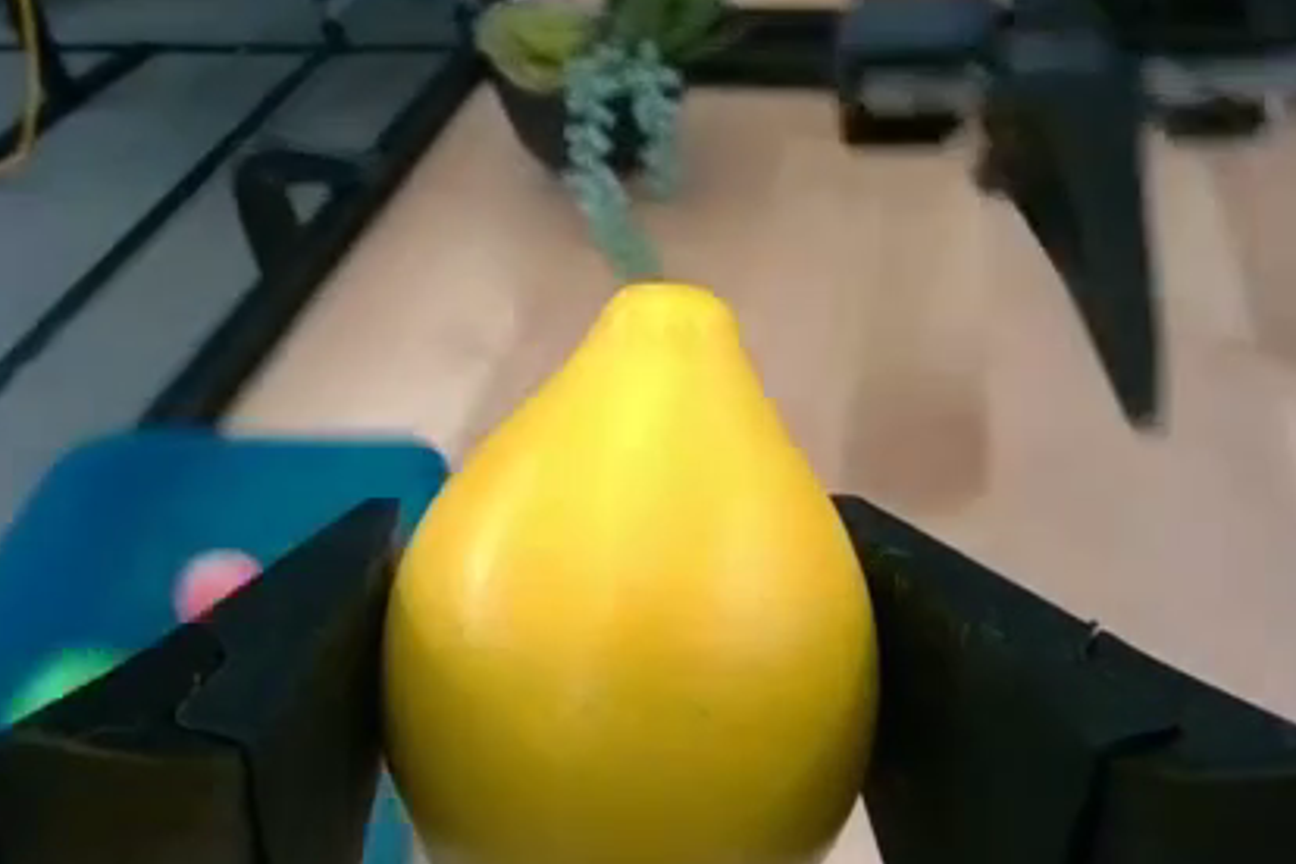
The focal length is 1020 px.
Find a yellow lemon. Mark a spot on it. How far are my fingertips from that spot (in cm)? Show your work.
Where the fingertips would meet: pixel (616, 547), depth ≈ 11.0 cm
Yellow lemon: pixel (630, 627), depth ≈ 7.5 cm
Forward = object depth - fingertip depth = 7.5 - 11.0 = -3.5 cm
Right of the fingertips ≈ -0.2 cm
Down from the fingertips ≈ 0.0 cm
Straight-line distance = √(forward² + right² + down²) = √((-3.5)² + (-0.2)² + 0.0²) = 3.5 cm
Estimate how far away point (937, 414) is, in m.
0.367
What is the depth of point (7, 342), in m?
1.991
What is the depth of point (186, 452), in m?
0.310
